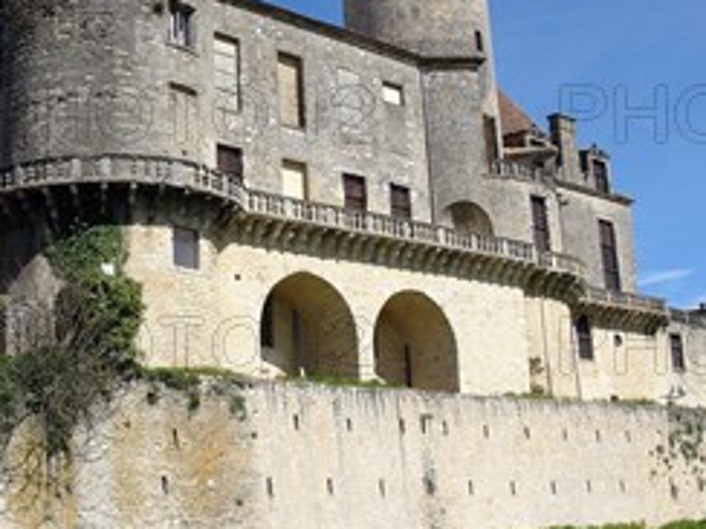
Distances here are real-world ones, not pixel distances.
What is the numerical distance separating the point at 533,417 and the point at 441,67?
12.2 metres

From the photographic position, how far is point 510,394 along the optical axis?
38396 millimetres

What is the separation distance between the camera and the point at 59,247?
3120 cm

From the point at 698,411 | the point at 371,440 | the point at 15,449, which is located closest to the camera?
the point at 15,449

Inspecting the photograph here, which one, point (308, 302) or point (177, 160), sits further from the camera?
point (308, 302)

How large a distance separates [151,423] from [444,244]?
1413 centimetres

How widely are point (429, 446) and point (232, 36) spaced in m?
12.7

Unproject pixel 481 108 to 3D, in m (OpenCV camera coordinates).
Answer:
(4.19, -5.12, 43.42)

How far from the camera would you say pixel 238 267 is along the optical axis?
34835 millimetres

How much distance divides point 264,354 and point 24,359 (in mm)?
12232

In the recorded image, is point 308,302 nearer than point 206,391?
No

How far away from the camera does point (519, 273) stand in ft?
139

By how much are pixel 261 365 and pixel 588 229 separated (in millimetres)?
20254

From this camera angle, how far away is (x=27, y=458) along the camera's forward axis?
25727mm

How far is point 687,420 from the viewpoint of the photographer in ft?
145

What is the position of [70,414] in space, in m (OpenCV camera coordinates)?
(-5.70, 3.03, 26.58)

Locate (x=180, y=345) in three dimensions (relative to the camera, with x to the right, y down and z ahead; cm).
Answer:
(-417, 195, 3194)

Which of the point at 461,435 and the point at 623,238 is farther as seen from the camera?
the point at 623,238

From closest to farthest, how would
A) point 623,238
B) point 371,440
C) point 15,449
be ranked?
1. point 15,449
2. point 371,440
3. point 623,238

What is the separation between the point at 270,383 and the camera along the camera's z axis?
30270mm

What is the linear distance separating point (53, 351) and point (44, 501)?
3.03m

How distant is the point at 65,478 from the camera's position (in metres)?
26.2

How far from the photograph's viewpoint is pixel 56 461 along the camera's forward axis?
26.2 meters
